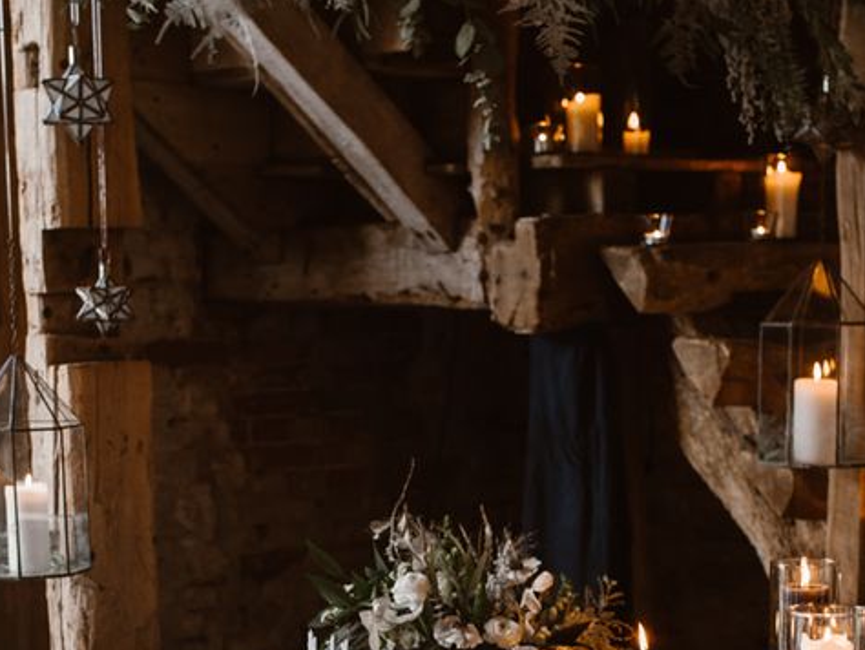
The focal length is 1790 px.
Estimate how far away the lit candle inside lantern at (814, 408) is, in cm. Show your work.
Endpoints: (816, 360), (813, 467)
Real size ≈ 21.5 cm
Size in pixels = sqrt((816 - 813)^2 + (467 - 360)^2) = 107 px
Distance from the camera = focal length * real size / size in pixels = 1790 * 21.5 / 107 = 359.7 cm
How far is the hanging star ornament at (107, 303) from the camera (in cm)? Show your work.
Endpoints: (119, 283), (83, 324)
Real size ≈ 10.4 cm
Size in pixels = sqrt((119 - 83)^2 + (324 - 283)^2) = 55 px
Distance from the camera = focal length * real size / size in pixels = 1790 * 10.4 / 55 = 338.5 cm
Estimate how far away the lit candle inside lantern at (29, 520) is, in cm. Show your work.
Endpoints: (28, 475), (30, 578)
Real size ≈ 17.3 cm
Size in pixels = sqrt((30 - 28)^2 + (578 - 475)^2) = 103 px
Distance from the camera = focal length * real size / size in pixels = 1790 * 17.3 / 103 = 300.7 cm
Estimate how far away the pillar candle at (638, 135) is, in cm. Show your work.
Endpoints: (636, 109), (632, 155)
Real size ≈ 11.7 cm
Size in pixels = sqrt((636 - 632)^2 + (155 - 109)^2) = 46 px
Distance from the camera = focal length * real size / size in pixels = 1790 * 11.7 / 46 = 455.3 cm
